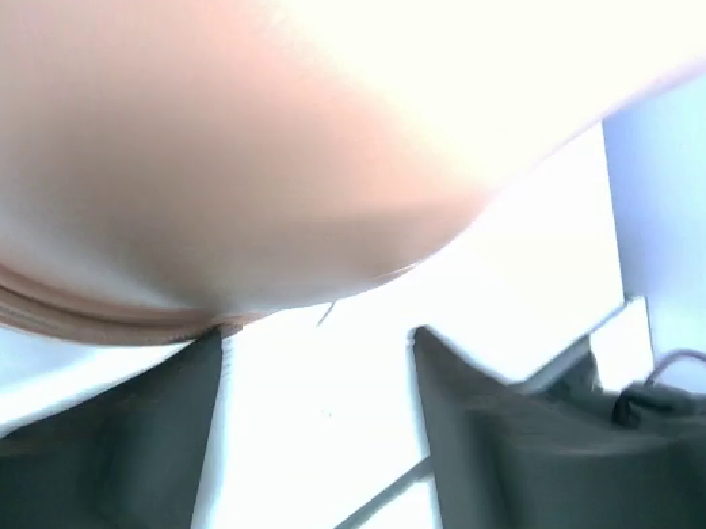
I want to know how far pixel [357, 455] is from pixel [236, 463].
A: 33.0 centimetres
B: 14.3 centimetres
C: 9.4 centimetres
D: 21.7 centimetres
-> C: 9.4 centimetres
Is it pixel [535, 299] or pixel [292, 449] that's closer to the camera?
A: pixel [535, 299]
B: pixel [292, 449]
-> B: pixel [292, 449]
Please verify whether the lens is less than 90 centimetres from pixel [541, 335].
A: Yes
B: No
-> A: Yes
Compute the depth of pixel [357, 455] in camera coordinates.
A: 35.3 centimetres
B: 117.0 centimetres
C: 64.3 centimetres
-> A: 35.3 centimetres
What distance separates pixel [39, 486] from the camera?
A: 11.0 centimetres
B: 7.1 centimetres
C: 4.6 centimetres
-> B: 7.1 centimetres
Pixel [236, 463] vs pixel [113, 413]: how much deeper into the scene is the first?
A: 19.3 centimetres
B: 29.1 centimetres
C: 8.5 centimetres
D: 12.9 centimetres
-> A: 19.3 centimetres
